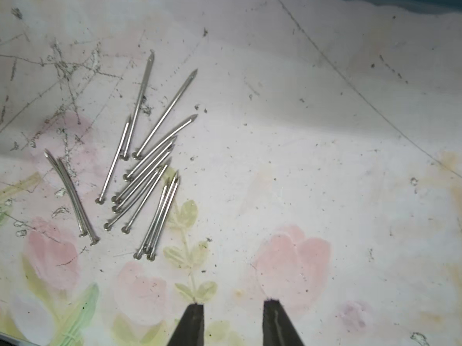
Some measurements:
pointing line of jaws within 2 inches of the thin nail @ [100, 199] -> No
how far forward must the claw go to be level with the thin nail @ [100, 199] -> About 11.8 centimetres
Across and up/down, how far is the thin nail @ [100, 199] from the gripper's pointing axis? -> 10.9 centimetres left, 3.0 centimetres down
